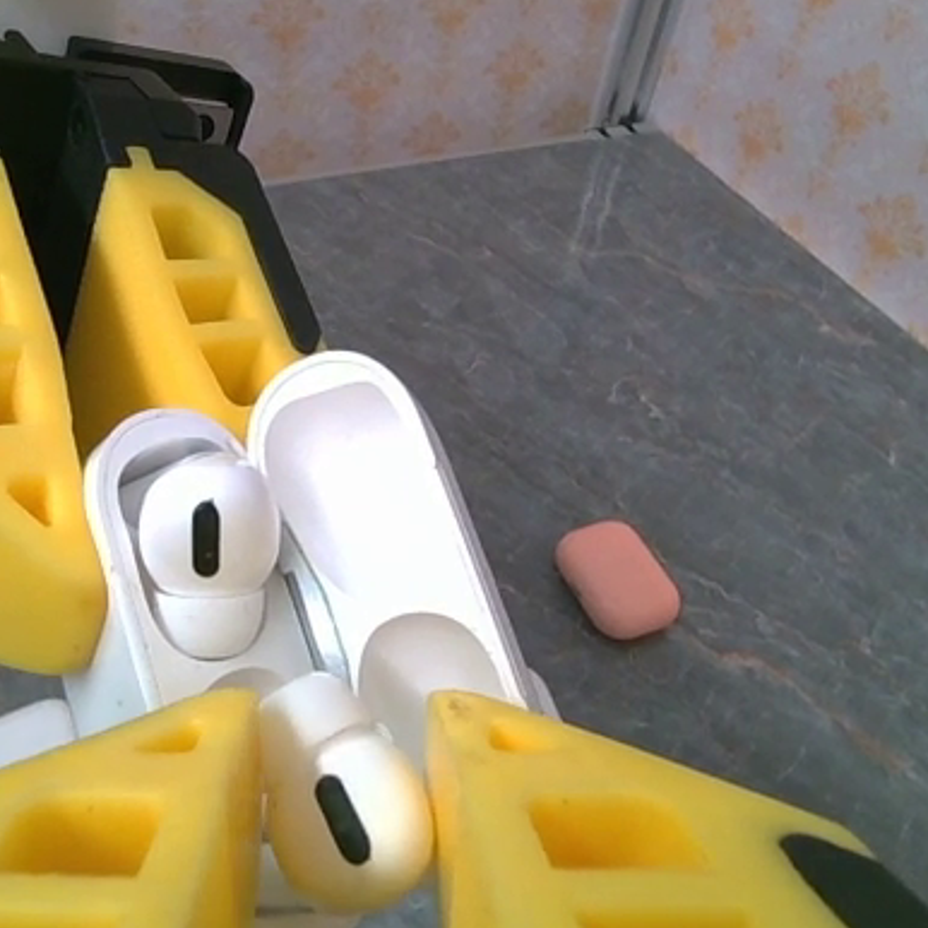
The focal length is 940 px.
How wide must the gripper open to fit around the earbud?
0.6 in
Camera-to-earbud range?
3.3 in
